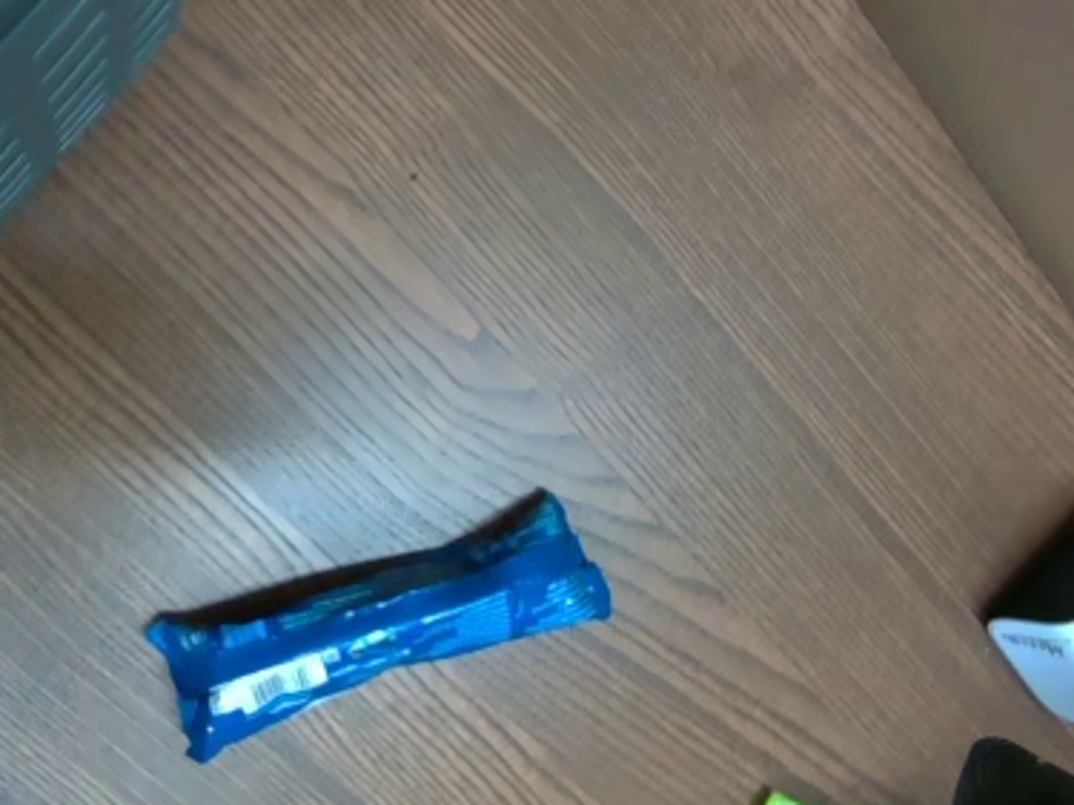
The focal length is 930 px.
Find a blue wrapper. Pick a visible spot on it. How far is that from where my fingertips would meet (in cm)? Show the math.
Where the fingertips would meet: pixel (439, 790), depth ~ 9.5 cm
Blue wrapper: pixel (422, 605), depth ~ 39.5 cm
Forward = object depth - fingertip depth = 39.5 - 9.5 = 30.0 cm
Right of the fingertips ~ -1.0 cm
Down from the fingertips ~ 2.8 cm
Distance = sqrt(forward**2 + right**2 + down**2) = sqrt(30.0**2 + (-1.0)**2 + 2.8**2) = 30.1 cm
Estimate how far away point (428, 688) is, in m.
0.432
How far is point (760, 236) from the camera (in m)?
0.457
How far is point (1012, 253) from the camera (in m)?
0.501
